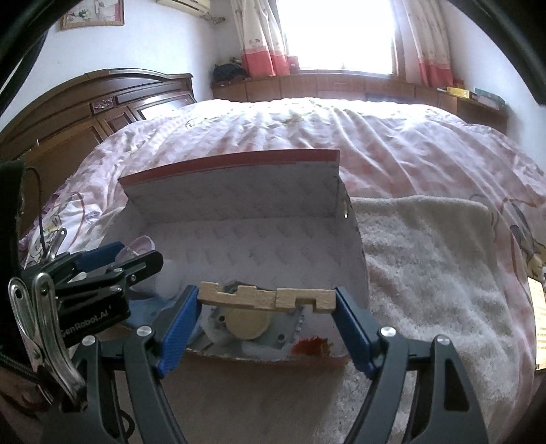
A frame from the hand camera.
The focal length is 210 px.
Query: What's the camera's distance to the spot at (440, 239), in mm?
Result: 183 millimeters
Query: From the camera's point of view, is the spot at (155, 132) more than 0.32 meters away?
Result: yes
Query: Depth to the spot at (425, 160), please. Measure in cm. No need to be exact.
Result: 26 centimeters
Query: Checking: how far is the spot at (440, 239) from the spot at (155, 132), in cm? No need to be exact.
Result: 88 centimeters
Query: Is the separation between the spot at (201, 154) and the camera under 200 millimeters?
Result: no
